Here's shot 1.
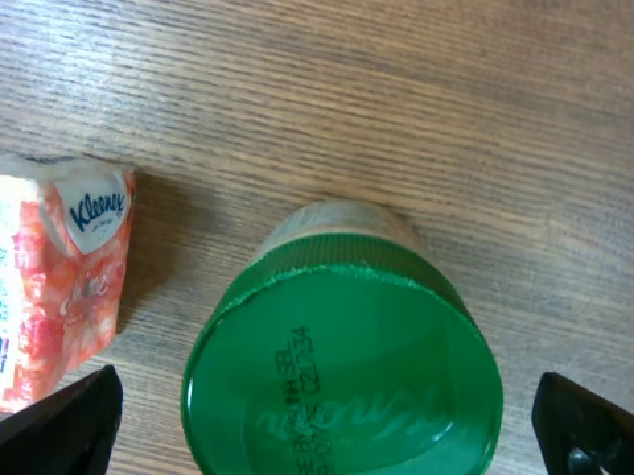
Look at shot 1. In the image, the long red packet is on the left.
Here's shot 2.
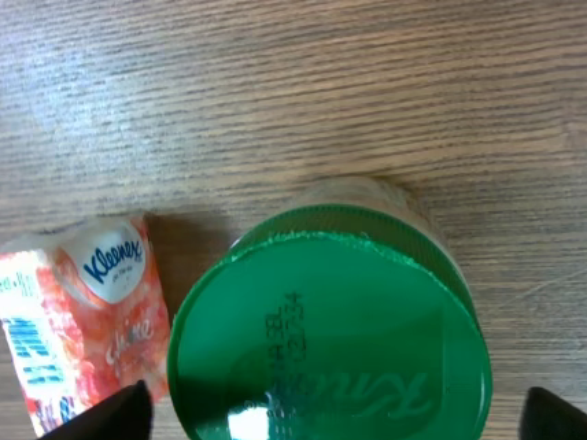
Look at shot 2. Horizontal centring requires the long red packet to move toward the right.
